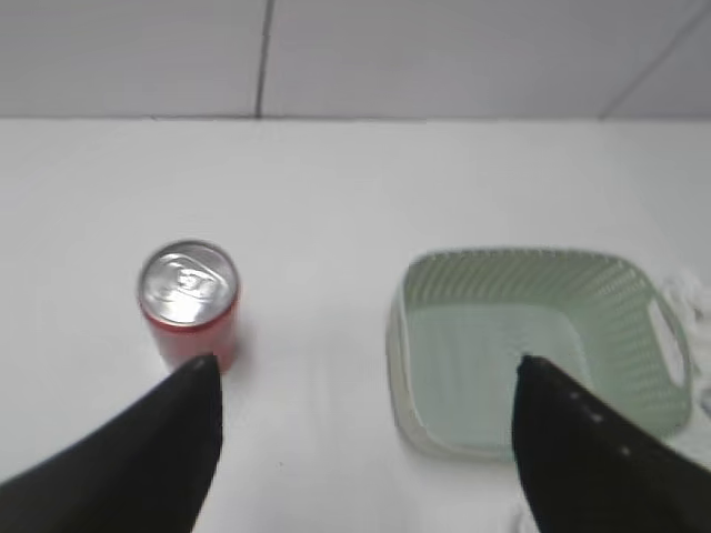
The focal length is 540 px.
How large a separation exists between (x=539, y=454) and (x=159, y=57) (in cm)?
47.2

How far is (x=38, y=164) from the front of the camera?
46.2cm

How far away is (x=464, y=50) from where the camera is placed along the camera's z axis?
1.716ft

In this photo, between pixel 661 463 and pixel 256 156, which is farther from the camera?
pixel 256 156

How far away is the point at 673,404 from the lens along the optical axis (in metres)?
0.386

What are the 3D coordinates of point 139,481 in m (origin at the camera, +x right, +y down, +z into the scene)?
(-0.032, 0.033, 0.080)

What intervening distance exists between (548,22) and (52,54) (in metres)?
0.436

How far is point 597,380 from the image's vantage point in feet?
1.473

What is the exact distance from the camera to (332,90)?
539 mm

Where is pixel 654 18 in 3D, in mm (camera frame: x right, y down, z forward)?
(280, -220, 519)

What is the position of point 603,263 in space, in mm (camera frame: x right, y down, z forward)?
(191, 10, 428)

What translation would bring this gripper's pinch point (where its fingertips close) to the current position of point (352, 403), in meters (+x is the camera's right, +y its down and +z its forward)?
(-0.006, 0.084, 0.298)

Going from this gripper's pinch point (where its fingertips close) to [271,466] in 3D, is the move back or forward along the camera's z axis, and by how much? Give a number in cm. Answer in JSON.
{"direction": "forward", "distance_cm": 27.4}

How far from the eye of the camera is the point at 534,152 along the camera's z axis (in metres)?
0.539

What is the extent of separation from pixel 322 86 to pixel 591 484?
493 mm

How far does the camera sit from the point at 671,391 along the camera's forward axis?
15.29 inches

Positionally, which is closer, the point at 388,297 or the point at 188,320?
the point at 188,320

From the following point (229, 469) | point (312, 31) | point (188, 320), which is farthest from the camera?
point (312, 31)

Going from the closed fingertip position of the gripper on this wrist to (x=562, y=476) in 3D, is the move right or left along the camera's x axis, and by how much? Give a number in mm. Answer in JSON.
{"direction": "right", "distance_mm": 33}

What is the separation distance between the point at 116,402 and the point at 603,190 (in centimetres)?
46.4

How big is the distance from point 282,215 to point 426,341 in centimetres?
16.2

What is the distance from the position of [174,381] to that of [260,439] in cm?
32.1

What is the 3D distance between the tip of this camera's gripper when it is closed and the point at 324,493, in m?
0.307

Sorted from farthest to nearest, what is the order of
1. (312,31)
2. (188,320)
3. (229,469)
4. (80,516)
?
(312,31), (229,469), (188,320), (80,516)

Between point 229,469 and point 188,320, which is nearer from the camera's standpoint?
point 188,320

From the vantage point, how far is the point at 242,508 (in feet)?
1.253

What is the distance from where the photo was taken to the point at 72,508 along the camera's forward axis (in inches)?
2.57
